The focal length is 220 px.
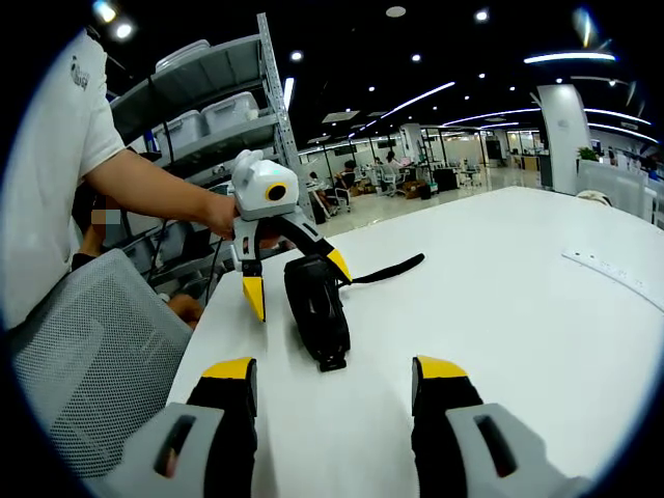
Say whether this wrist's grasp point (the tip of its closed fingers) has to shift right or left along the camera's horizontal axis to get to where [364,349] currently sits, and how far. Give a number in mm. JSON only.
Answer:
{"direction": "right", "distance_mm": 23}

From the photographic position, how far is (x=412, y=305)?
0.234 m

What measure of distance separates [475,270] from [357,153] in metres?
5.805

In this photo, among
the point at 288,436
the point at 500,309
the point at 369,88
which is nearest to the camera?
the point at 288,436

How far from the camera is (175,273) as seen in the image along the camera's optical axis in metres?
0.911

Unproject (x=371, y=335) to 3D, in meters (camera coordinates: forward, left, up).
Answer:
(0.208, -0.036, -0.078)

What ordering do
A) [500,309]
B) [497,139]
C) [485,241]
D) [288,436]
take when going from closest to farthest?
[288,436], [500,309], [485,241], [497,139]

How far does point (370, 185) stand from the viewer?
540.8 cm

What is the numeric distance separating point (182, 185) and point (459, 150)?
631.1cm

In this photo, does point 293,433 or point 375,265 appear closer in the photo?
point 293,433

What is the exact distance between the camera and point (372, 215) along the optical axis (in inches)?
145.33

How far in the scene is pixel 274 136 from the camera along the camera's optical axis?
1.189 metres

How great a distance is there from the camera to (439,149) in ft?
15.866

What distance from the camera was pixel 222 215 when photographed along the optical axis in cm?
28.2

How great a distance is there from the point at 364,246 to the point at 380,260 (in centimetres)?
8.8

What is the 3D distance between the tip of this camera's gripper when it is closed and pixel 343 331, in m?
0.058

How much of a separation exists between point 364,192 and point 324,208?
1702 millimetres

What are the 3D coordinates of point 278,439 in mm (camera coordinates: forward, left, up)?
(117, 42, -135)

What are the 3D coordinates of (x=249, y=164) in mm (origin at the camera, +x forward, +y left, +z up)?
(233, 102, 111)

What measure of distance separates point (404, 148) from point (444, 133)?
1347mm

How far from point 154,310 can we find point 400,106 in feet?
19.041

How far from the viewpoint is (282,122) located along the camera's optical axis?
2.693 feet

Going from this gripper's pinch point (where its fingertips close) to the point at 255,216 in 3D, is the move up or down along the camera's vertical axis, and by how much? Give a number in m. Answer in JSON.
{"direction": "up", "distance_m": 0.113}

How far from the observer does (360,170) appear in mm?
5361

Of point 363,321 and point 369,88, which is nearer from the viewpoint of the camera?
point 363,321

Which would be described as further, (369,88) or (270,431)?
(369,88)

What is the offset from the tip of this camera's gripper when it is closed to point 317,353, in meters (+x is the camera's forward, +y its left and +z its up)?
(0.056, 0.019, -0.023)
